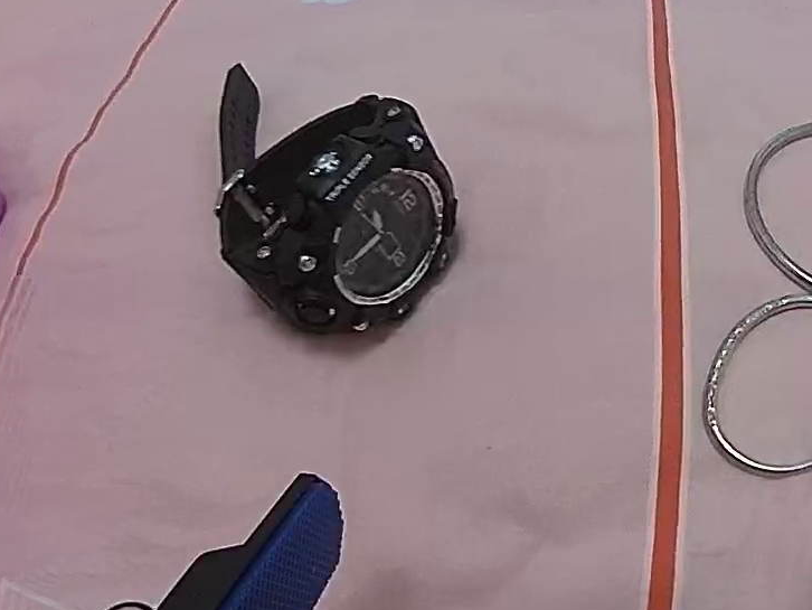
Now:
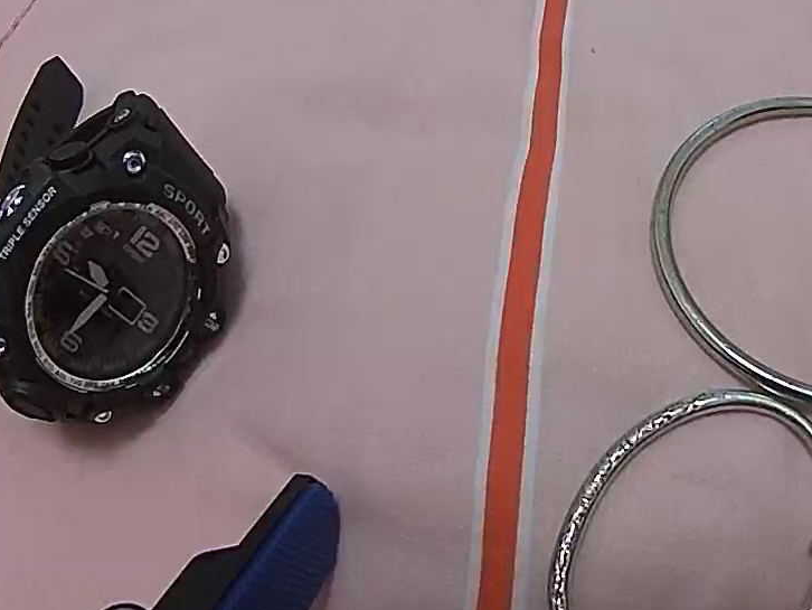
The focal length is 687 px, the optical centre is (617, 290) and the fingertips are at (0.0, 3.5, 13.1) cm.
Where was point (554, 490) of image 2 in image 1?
[701, 353]
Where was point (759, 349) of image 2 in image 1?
out of view
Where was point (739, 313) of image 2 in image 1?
[804, 251]
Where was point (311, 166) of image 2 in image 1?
[502, 157]
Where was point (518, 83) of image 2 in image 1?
[643, 106]
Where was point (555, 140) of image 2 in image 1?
[675, 145]
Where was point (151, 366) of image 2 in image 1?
[403, 289]
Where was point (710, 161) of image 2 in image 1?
[778, 160]
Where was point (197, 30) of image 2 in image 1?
[369, 52]
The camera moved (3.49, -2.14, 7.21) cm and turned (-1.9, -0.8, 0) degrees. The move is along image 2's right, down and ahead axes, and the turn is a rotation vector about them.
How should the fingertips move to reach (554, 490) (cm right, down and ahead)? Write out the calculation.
In image 1: (701, 353)
Lens distortion: small
Without the rotation = (701, 353) rotated by (1.9, 0.8, 0) degrees = (711, 330)
Parallax in y = 330 − 490 = -160 px
Pixels from centre = 330 − 290 = 40 px
Depth = (focal length × move down − pixels from centre × move ahead) / parallax = (687 × (-2.14) − 40 × 7.21) / (-160) = (-1470.18 − 288.4) / (-160) = -1758.58 / (-160) = 11.0 cm
Right of the camera = (x − centre x) × depth / focal length = (554 − 617) × 11.0 / 687 = -1.0 cm
Down from the camera = (y − centre y) × depth / focal length = (490 − 290) × 11.0 / 687 = 3.2 cm
Offset = (right, down, depth) − fingertips = (-1.0, 3.2, 11.0) − (0.0, 3.5, 13.1) = (-1.0, -0.3, -2.1) cm
Would closing now pinch that exact spot? yes
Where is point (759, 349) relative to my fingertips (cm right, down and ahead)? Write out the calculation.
In image 1: out of view, so can't triangulate
Estimated depth ≈ 11.9 cm
Right of the camera = (x − centre x) × depth / focal length = (759 − 617) × 11.9 / 687 = 2.5 cm
Down from the camera = (y − centre y) × depth / focal length = (349 − 290) × 11.9 / 687 = 1.0 cm
Offset = (right, down, depth) − fingertips = (2.5, 1.0, 11.9) − (0.0, 3.5, 13.1) = (2.5, -2.5, -1.2) cm
Would closing now pinch that exact spot? no
